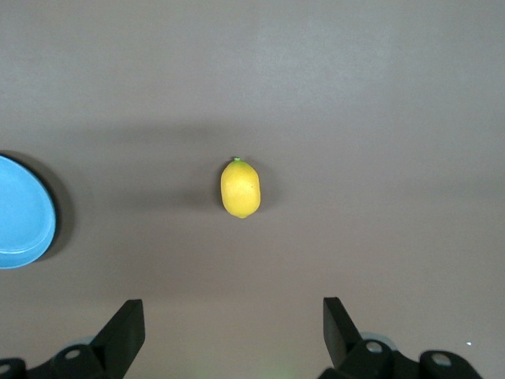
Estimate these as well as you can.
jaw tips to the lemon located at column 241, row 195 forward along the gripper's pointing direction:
28.8 centimeters
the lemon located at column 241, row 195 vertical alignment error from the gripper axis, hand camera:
2.0 centimeters up
